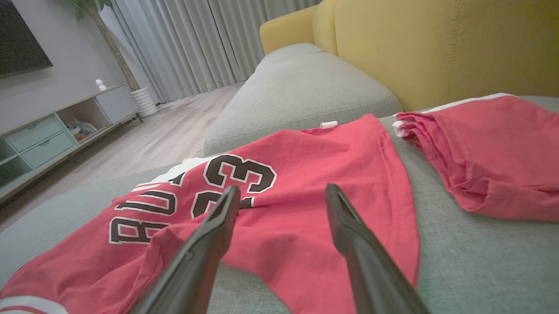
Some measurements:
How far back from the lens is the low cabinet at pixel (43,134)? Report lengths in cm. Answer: approx. 162.2 cm
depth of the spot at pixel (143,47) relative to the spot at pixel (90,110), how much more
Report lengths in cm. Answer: approx. 101.3 cm
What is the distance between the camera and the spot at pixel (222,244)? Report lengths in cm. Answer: approx. 8.3 cm
